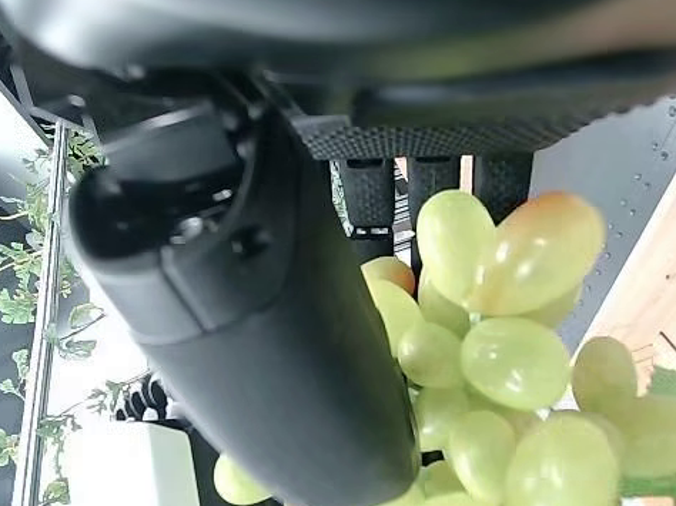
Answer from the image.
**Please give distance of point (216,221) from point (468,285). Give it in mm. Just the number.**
70

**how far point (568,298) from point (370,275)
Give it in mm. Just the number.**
53

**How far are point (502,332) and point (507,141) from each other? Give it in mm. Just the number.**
49

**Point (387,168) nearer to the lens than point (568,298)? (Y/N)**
N

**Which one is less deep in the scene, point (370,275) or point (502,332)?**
point (502,332)

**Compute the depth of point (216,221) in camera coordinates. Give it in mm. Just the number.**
48

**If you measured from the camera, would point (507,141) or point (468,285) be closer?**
point (507,141)

